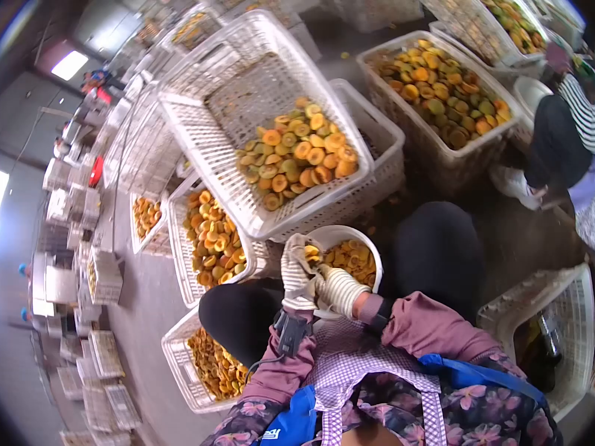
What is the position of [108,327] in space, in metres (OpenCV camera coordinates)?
(-2.221, 1.189, 1.747)

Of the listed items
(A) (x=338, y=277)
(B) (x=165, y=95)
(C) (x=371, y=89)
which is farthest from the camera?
(C) (x=371, y=89)

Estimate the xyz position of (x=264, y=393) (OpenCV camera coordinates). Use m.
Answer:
(-0.058, 0.290, 0.307)

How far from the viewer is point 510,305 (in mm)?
405

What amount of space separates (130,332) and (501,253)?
249.2cm

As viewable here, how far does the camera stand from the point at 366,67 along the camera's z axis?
608 millimetres

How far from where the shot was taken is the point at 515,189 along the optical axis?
0.509m

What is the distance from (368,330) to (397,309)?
109 millimetres

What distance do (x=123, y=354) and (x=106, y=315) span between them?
786 millimetres

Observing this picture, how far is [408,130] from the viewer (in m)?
0.656

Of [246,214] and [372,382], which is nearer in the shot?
[372,382]

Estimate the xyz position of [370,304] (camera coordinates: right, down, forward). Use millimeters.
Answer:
(120, 135, 348)

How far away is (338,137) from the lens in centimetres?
55.0

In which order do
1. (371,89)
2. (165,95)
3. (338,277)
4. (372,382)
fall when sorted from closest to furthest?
(372,382) → (338,277) → (165,95) → (371,89)

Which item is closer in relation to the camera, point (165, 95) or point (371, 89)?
point (165, 95)

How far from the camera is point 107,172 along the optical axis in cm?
84.0

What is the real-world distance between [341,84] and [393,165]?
1.031 ft

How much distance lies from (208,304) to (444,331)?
1.579ft

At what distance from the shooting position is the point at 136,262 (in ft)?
4.933

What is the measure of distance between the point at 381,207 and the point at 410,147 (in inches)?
10.03

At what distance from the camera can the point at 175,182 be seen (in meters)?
1.093

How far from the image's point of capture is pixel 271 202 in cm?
73.2
